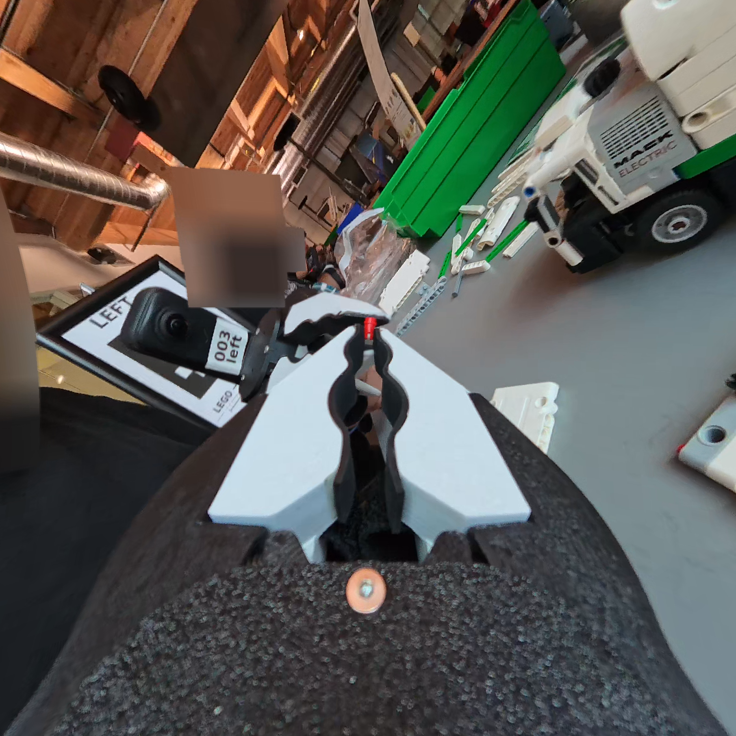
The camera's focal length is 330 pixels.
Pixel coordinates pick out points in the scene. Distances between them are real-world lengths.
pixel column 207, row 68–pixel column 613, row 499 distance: 4.7 meters
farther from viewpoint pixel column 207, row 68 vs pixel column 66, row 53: pixel column 207, row 68
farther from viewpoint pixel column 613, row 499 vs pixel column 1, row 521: pixel column 1, row 521
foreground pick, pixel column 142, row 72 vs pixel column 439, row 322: pixel column 439, row 322
